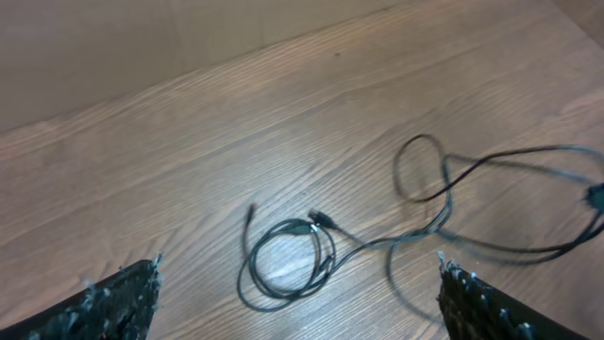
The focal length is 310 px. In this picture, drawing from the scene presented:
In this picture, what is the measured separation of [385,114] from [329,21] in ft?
0.754

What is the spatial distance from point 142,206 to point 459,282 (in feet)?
1.506

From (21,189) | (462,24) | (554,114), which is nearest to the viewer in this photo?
(21,189)

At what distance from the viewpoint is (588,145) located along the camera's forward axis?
59.9cm

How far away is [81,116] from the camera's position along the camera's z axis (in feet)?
1.604

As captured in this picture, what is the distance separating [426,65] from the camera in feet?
2.053

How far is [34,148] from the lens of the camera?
0.460 meters

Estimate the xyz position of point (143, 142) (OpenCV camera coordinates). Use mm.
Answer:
(-253, -45, 486)

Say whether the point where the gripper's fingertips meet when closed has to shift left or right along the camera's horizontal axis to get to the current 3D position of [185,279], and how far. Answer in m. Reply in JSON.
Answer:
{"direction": "left", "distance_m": 0.160}

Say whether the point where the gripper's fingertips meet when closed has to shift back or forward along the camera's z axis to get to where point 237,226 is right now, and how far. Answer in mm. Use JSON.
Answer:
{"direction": "forward", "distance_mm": 360}

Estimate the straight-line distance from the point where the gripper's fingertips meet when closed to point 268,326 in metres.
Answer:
0.363

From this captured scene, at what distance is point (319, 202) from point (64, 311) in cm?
43.0

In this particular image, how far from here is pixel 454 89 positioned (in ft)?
2.004

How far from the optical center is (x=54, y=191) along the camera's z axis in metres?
0.440

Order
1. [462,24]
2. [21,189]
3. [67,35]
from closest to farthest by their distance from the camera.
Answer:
[67,35]
[21,189]
[462,24]

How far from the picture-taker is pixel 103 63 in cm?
44.6

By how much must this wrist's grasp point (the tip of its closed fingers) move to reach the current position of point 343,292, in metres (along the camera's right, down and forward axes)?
(0.060, 0.140, 0.343)

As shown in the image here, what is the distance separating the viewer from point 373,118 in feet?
1.834

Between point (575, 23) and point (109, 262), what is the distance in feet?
3.594

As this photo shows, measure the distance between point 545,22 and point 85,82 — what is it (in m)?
0.975

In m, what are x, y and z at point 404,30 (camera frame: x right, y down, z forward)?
(0.218, -0.301, 0.656)

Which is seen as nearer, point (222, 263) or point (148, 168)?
point (222, 263)

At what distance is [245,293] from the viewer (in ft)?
1.381

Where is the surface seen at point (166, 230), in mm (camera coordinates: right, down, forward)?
(-196, 87, 439)

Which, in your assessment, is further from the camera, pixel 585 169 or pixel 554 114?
pixel 554 114

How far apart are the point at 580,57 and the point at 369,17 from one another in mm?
501

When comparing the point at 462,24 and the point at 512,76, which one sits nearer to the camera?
the point at 512,76
